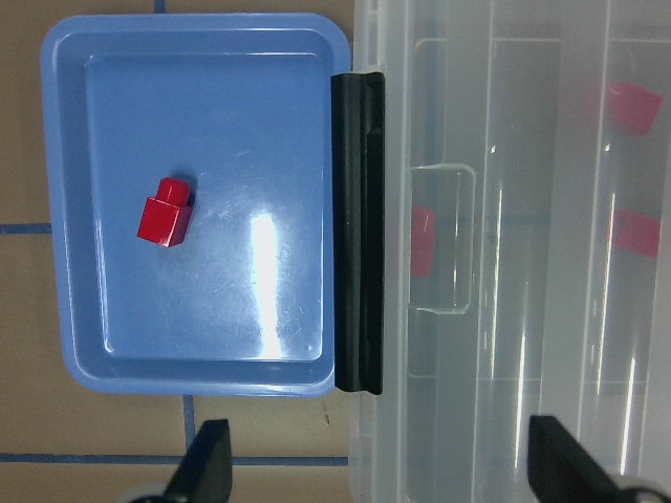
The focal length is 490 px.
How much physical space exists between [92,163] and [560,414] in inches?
19.49

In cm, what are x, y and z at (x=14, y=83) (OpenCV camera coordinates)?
(-29.5, -15.5, 44.1)

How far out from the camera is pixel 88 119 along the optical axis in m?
0.439

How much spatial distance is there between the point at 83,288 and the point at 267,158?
208mm

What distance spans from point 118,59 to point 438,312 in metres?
0.367

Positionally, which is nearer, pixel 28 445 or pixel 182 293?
pixel 182 293

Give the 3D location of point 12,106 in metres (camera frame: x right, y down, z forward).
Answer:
(-0.299, -0.135, 0.444)

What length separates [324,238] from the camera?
44.5 cm

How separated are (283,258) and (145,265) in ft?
0.432

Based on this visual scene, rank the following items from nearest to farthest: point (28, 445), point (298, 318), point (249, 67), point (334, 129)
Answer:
point (334, 129)
point (249, 67)
point (298, 318)
point (28, 445)

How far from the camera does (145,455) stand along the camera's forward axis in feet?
1.605

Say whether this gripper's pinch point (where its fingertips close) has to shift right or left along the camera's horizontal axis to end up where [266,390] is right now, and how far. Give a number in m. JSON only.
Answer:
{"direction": "left", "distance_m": 0.078}

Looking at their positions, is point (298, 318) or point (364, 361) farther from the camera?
point (298, 318)

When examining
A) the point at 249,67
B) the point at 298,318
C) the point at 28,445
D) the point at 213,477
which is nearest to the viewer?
the point at 213,477

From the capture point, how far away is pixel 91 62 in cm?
43.1

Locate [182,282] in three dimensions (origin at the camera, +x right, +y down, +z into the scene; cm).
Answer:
(-14.7, 2.7, 45.9)

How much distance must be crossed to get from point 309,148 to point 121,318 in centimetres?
24.3

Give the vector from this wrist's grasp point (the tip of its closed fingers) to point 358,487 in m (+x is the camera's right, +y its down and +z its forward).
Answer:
(0.000, 0.087, 0.139)

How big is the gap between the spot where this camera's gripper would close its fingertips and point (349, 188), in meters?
0.137

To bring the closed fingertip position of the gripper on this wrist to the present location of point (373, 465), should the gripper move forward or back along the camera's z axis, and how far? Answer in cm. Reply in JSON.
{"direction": "forward", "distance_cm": 13.6}

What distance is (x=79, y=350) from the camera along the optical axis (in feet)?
1.469

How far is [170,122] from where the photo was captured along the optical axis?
1.438 ft

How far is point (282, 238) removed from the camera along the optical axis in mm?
449

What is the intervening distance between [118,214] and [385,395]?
1.018 feet

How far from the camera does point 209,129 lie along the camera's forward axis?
0.438 meters

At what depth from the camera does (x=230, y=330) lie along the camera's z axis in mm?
464
